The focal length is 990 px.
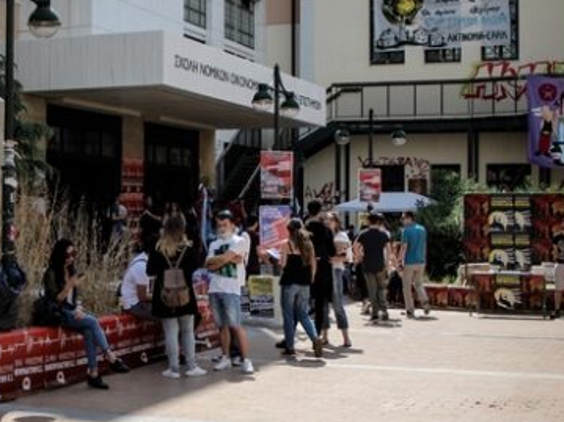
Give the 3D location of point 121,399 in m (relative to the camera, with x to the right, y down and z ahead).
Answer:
(-1.60, 1.88, 9.80)

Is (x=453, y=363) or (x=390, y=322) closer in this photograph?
(x=453, y=363)

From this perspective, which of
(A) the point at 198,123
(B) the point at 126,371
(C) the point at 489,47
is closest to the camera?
(B) the point at 126,371

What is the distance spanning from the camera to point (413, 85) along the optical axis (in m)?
35.4

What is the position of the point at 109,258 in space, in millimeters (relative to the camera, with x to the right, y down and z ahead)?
(-2273, 620, 12945)

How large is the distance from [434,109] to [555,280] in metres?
16.8

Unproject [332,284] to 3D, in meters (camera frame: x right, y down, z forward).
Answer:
(0.69, 1.03, 13.90)

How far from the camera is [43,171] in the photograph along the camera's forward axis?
19357 millimetres

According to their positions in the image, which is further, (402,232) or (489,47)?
(489,47)

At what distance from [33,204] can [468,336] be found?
719cm

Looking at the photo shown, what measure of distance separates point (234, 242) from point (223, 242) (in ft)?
0.58

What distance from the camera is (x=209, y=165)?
31.8 meters

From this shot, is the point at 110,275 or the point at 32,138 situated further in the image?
the point at 32,138

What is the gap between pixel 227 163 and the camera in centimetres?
3396

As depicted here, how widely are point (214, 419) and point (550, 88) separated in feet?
83.4

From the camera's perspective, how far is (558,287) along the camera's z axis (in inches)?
750

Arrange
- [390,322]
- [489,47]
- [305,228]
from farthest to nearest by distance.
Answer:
[489,47]
[390,322]
[305,228]

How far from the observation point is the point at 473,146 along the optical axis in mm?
33876

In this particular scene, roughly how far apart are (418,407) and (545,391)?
179 cm

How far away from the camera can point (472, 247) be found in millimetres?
21394

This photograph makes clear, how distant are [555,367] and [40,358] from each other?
635cm

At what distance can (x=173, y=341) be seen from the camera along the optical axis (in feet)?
36.9

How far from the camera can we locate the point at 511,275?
19.8 m
